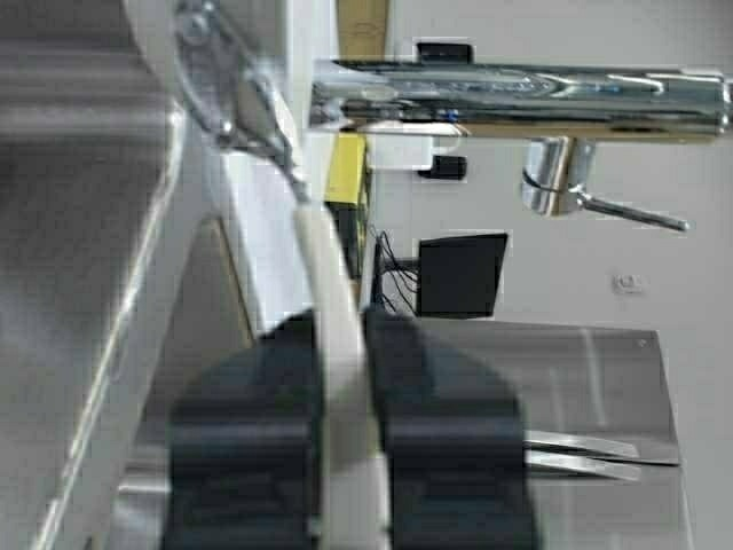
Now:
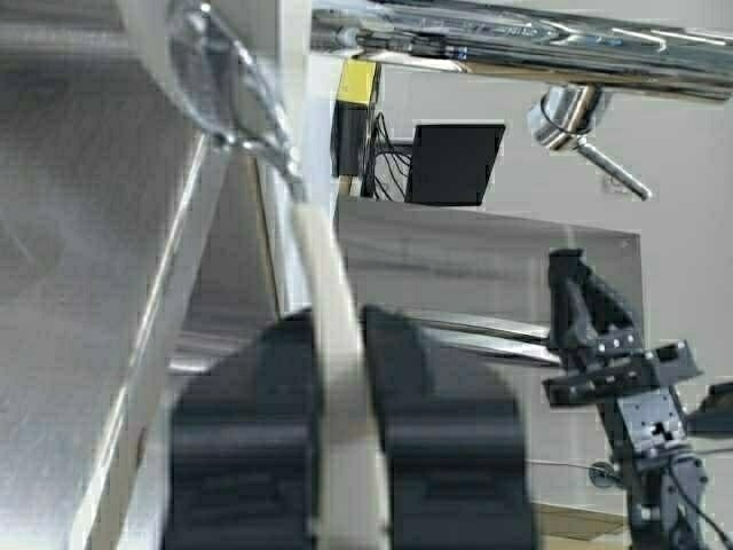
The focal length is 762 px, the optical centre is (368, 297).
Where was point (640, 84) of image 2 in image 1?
[640, 131]
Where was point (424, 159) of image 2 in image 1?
[430, 274]
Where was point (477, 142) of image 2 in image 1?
[482, 253]
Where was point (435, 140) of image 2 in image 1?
[439, 251]
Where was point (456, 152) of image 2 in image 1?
[462, 265]
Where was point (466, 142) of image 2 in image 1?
[471, 254]
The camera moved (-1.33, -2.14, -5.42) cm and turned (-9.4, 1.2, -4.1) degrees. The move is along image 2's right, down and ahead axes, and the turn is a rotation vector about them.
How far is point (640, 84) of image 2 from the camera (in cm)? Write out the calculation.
Same point in image 1: (640, 131)
Lens distortion: small
Corrected for the turn = (640, 131) rotated by (9.4, -1.2, 4.1) degrees = (651, 17)
Shift in y = 17 - 84 = -67 px
Pixels from centre = 17 - 297 = -280 px
Depth = (focal length · move down - pixels from centre · move ahead) / shift = (762 · (-2.14) - (-280) · (-5.42)) / (-67) = (-1630.68 - 1517.6) / (-67) = -3148.28 / (-67) = 47.0 cm
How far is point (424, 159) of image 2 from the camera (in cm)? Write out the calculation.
Same point in image 1: (430, 274)
Lens distortion: small
Corrected for the turn = (430, 274) rotated by (9.4, -1.2, 4.1) degrees = (421, 151)
Shift in y = 151 - 159 = -8 px, too small to triangulate
Estimated depth ≈ 305.1 cm
